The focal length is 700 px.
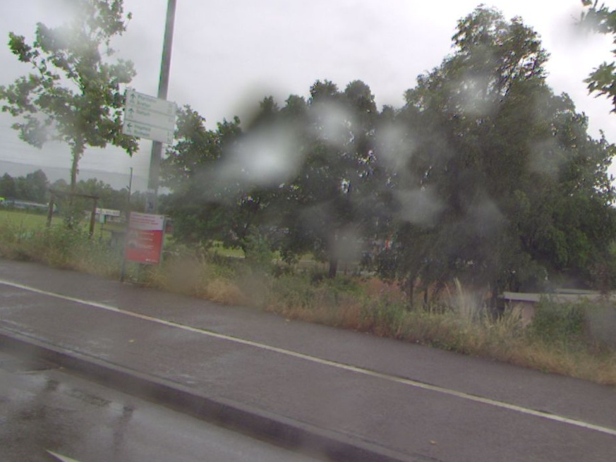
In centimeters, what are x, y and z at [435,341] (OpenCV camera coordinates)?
(178, 149, 958)

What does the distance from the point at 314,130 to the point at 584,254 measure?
69.0 feet

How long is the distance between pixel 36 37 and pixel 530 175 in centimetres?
2926

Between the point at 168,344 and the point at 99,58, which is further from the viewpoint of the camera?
the point at 99,58

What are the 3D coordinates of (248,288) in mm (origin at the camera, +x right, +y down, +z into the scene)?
(-990, 968, 12578)

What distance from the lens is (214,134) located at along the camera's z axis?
53.6 metres

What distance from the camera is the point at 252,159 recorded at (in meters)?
53.2

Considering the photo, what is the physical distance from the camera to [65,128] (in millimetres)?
18225

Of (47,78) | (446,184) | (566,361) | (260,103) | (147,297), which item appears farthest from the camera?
(260,103)

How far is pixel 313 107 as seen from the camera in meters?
46.5

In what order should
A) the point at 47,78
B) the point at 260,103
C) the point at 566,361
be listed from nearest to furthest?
the point at 566,361 → the point at 47,78 → the point at 260,103

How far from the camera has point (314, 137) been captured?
151 feet

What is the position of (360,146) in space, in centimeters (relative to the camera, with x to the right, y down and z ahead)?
(346, -515, 4434)

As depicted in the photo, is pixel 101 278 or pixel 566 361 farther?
pixel 101 278

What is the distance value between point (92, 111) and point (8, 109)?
5.58 feet

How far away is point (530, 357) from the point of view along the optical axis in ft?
27.4

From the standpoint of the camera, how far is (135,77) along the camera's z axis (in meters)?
18.3

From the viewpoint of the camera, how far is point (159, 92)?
44.1 feet

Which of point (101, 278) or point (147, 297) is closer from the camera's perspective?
point (147, 297)

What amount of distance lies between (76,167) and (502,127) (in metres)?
27.3

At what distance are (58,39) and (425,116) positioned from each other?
22.7 m

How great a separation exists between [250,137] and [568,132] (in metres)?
23.9

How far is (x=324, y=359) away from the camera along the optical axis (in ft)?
25.6
